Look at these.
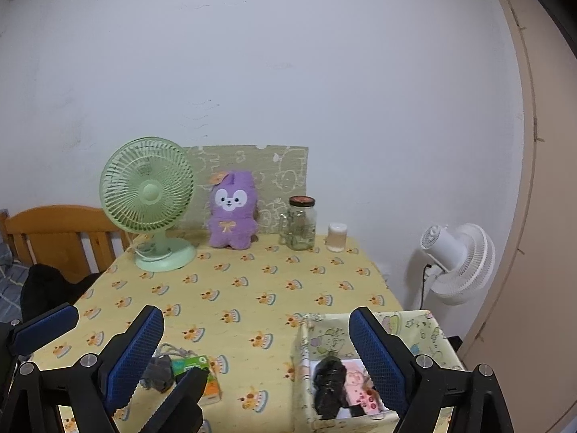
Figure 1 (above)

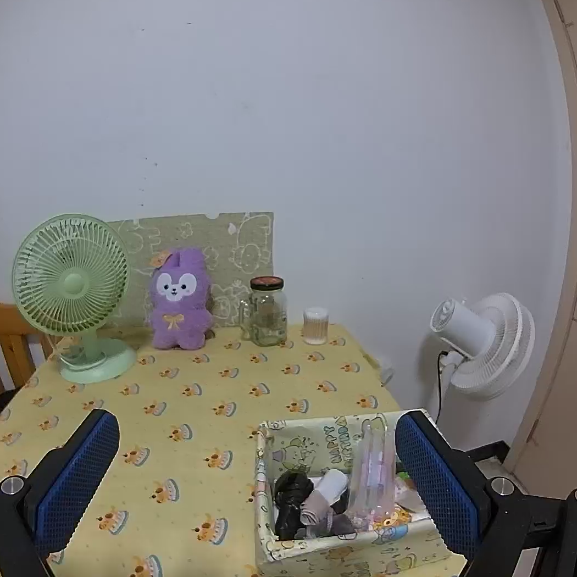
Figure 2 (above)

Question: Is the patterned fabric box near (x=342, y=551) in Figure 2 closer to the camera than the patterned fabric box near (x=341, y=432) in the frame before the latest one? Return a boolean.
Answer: false

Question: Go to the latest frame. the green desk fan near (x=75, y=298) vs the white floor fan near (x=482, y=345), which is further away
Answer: white floor fan

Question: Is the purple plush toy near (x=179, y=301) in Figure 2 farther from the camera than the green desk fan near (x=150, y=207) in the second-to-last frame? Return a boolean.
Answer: true

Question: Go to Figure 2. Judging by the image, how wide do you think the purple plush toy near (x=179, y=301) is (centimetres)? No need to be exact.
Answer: 13

